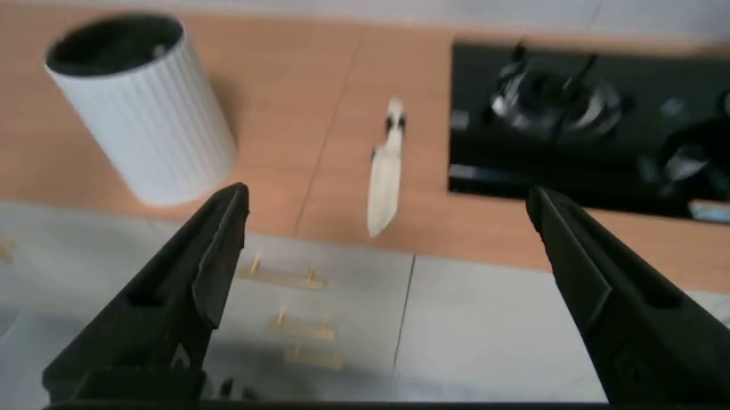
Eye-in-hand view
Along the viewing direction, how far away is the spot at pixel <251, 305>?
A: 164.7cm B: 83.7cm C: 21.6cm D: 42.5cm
B

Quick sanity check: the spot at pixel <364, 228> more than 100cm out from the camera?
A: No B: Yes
A

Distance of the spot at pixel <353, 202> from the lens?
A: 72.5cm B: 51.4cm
B

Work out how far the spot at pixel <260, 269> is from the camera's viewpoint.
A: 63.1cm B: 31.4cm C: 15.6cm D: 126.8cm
A

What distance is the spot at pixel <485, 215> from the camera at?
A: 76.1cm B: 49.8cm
B

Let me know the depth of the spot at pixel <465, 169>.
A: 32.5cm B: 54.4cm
B

